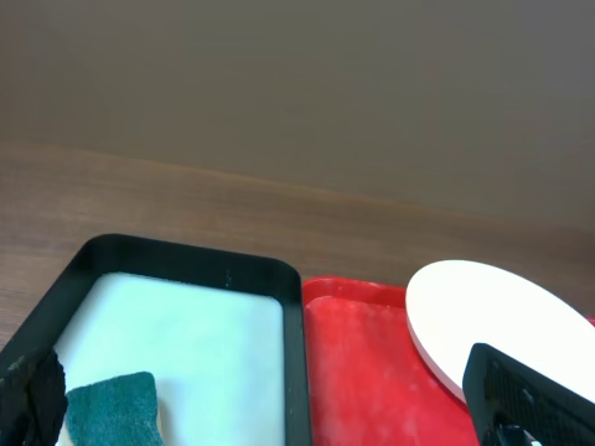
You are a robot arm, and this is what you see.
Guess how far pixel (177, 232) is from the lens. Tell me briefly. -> Looks like 44 cm.
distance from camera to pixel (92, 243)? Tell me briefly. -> 33 cm from the camera.
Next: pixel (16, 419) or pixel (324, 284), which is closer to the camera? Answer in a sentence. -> That would be pixel (16, 419).
